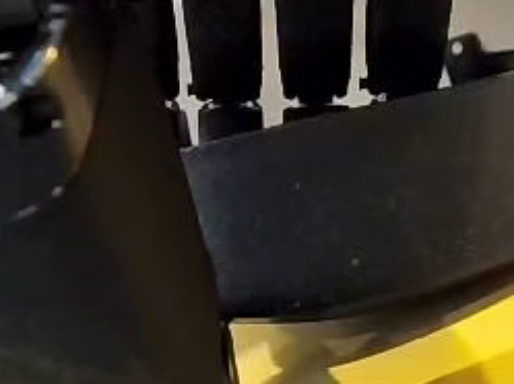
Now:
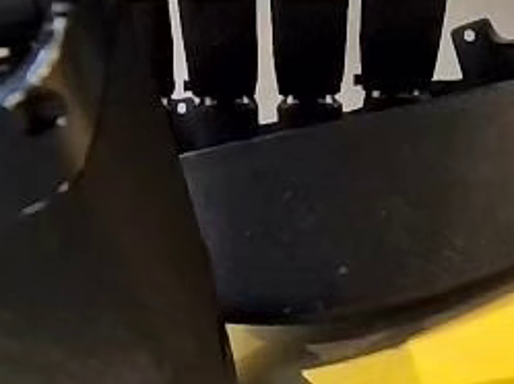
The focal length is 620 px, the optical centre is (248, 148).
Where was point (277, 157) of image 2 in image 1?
moved
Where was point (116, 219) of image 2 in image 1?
on the gripper
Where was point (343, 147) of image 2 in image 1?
moved
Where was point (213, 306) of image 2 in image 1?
on the gripper
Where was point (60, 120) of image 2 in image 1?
on the gripper
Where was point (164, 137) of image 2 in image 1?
on the gripper
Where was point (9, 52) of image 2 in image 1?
on the gripper
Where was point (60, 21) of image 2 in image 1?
on the gripper
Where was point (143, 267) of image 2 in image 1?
on the gripper
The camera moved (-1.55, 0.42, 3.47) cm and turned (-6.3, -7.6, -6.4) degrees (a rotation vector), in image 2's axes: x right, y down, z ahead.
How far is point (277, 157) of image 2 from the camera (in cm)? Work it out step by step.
In image 1: it moved, so can't triangulate
Depth by eye ≈ 10.6 cm
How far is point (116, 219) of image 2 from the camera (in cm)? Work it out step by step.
In image 1: it moves with the camera, so can't triangulate
Depth by eye ≈ 6.1 cm
